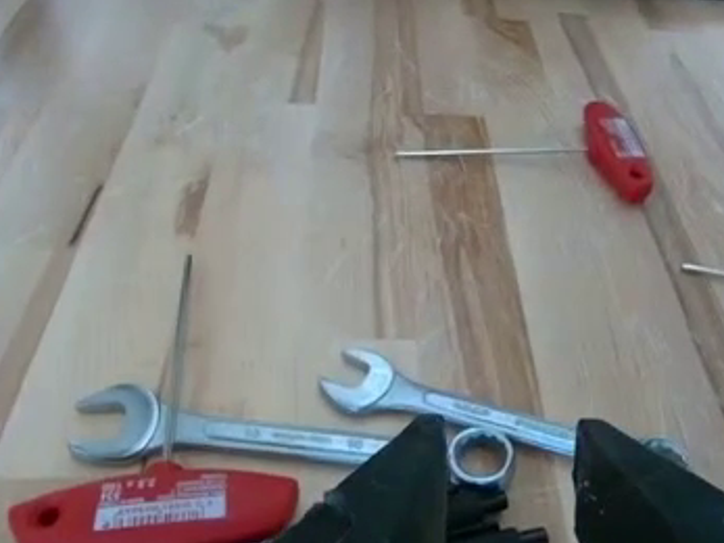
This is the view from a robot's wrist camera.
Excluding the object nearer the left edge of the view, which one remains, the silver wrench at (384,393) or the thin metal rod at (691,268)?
the thin metal rod

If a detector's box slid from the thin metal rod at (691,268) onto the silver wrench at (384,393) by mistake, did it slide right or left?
left

